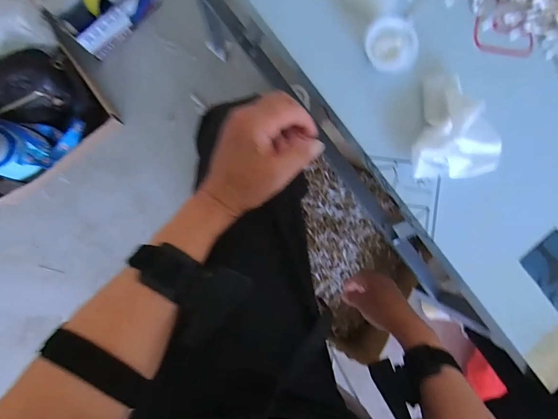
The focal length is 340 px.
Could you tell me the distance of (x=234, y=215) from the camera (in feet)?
0.972

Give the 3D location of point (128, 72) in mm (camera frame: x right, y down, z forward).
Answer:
(-369, -334, 842)

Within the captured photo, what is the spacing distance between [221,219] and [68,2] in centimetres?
77.9

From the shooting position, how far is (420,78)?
384mm

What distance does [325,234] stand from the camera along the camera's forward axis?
2.528 ft

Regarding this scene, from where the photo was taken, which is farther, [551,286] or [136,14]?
[136,14]

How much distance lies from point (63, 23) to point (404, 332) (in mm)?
859

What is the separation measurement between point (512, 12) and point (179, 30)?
28.39 inches

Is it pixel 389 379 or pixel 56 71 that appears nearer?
pixel 389 379

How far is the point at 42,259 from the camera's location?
0.820 meters

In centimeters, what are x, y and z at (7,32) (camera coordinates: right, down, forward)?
(-51.2, -33.4, 65.0)

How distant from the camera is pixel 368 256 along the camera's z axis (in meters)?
0.788

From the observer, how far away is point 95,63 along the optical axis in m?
0.801

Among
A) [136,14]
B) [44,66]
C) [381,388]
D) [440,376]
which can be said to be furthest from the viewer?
[136,14]

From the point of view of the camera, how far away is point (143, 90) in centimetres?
87.2

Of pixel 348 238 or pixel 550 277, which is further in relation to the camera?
pixel 348 238

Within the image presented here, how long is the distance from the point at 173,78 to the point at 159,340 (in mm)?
789

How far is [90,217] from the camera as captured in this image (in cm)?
85.3

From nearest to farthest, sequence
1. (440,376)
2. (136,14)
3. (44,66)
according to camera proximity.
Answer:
1. (440,376)
2. (44,66)
3. (136,14)

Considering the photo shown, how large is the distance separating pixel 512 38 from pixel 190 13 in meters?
0.712

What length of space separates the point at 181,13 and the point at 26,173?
507mm

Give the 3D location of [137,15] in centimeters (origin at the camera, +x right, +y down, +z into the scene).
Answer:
(-32.4, -44.3, 78.9)

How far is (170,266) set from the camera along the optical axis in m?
0.269
